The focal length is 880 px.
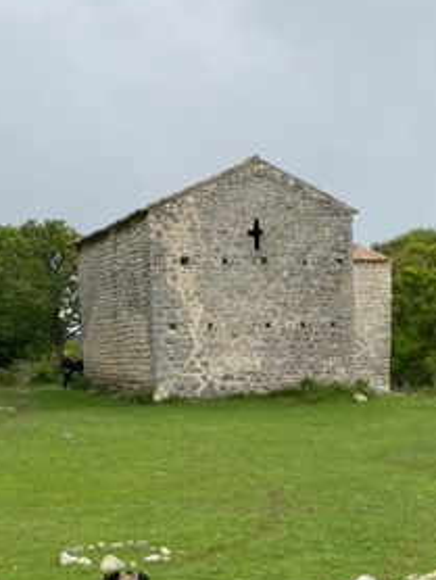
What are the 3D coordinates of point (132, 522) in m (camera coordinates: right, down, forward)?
(-1.33, 3.62, 13.33)

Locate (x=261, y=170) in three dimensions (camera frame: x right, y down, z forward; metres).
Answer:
(1.65, -4.41, 33.89)

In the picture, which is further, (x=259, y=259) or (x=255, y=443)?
(x=259, y=259)

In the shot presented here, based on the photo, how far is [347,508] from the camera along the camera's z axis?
47.3 ft

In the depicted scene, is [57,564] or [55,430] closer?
[57,564]

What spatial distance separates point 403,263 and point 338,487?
5355cm

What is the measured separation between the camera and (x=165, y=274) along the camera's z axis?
107 feet

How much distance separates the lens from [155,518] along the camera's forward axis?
537 inches

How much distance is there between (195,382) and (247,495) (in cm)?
1720

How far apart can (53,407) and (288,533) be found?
20.7 meters

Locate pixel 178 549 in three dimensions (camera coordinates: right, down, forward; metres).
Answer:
(-0.54, 3.53, 11.59)

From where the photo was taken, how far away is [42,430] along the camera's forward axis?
81.2ft

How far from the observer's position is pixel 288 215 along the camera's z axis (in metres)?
34.5

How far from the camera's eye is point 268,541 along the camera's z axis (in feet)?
39.6

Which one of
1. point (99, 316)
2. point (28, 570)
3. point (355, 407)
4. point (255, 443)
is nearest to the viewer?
point (28, 570)

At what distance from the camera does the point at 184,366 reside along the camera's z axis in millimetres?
32596

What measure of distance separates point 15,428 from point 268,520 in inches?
535

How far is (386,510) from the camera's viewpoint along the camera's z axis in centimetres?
1417

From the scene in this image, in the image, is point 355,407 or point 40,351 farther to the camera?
point 40,351

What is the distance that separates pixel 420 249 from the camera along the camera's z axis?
71132 mm

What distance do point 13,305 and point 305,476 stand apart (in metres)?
38.7

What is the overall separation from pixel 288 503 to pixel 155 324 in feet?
59.3

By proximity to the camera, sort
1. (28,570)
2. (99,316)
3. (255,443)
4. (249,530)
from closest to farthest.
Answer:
(28,570)
(249,530)
(255,443)
(99,316)
